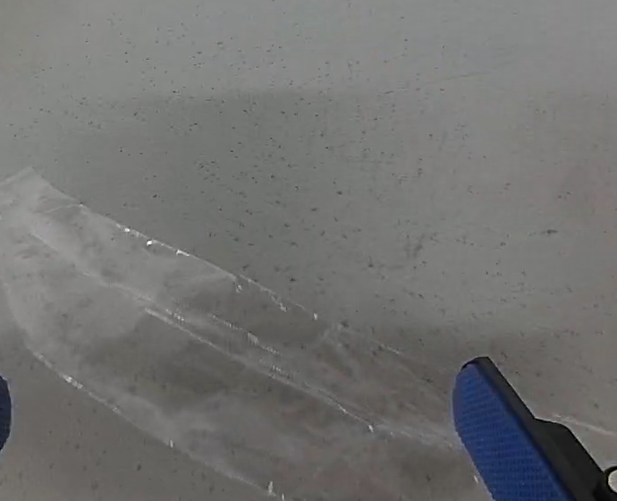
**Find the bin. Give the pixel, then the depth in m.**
I can't spot any bin.

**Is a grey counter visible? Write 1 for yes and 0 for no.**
1

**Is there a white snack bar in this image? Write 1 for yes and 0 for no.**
0

